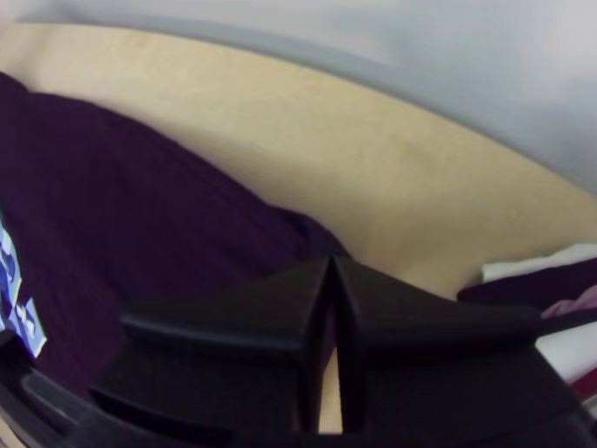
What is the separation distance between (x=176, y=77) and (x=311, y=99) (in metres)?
0.128

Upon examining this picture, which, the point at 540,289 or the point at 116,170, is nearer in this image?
the point at 540,289

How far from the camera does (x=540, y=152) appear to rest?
0.840 feet

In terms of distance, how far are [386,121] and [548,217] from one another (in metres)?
0.167

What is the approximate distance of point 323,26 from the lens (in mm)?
225

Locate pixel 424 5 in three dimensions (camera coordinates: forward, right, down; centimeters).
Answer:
(16.3, 9.1, -16.2)

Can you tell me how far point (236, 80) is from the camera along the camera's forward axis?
22.5 cm

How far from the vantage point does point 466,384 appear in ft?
0.117

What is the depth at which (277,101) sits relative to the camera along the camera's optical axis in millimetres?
219

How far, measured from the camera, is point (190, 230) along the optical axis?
7.80 inches

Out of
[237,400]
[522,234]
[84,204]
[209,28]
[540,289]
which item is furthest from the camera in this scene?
[209,28]

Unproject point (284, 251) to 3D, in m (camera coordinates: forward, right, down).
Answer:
(0.185, -0.009, 0.017)

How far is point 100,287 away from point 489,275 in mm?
303

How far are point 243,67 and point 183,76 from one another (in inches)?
2.24

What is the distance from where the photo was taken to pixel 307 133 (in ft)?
0.702

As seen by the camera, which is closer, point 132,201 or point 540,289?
point 540,289

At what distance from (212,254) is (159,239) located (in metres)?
0.051

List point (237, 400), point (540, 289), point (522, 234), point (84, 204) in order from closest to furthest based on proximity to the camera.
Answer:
1. point (237, 400)
2. point (540, 289)
3. point (522, 234)
4. point (84, 204)

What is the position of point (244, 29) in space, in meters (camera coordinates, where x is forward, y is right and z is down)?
(0.251, -0.060, -0.192)

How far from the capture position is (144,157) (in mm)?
208

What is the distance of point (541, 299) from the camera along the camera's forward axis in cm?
14.3

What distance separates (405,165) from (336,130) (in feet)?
0.191
